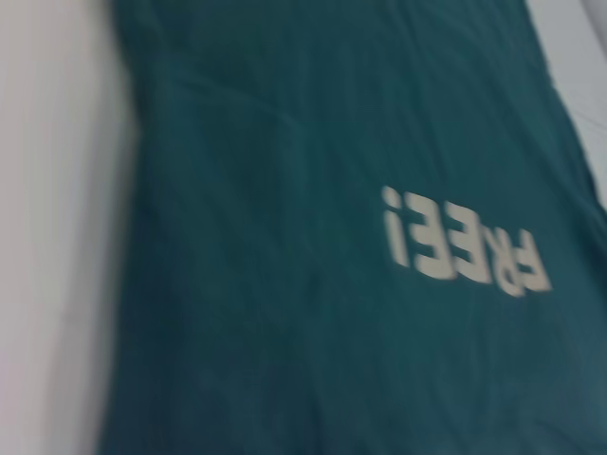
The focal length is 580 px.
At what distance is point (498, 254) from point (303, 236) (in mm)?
180

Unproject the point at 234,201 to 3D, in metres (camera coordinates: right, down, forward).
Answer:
(-0.026, -0.013, 0.243)

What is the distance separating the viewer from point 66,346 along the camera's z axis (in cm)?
18.6

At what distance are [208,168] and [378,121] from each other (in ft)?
0.51

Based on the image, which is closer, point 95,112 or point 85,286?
point 85,286

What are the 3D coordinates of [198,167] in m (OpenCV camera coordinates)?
(-0.040, -0.026, 0.235)

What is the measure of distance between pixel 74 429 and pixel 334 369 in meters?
0.11

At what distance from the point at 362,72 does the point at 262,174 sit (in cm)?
14.5

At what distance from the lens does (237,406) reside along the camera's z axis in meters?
0.19

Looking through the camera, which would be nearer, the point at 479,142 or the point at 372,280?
the point at 372,280

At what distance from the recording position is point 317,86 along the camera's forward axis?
1.086ft

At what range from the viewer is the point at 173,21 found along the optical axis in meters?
0.27

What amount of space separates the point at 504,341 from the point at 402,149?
0.434 feet

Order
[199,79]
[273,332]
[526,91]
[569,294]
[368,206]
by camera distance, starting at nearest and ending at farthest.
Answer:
[273,332] → [199,79] → [368,206] → [569,294] → [526,91]

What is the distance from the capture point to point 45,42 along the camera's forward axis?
227 millimetres

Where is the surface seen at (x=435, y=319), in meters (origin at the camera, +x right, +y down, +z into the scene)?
(0.075, 0.048, 0.314)

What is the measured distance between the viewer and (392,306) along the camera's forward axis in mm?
293

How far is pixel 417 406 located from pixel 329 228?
0.09 metres

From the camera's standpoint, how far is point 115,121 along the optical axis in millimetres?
233

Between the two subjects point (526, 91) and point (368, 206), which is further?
point (526, 91)

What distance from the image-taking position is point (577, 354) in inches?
15.92

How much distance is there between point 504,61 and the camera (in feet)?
1.77

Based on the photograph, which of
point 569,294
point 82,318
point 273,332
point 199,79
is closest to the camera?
point 82,318
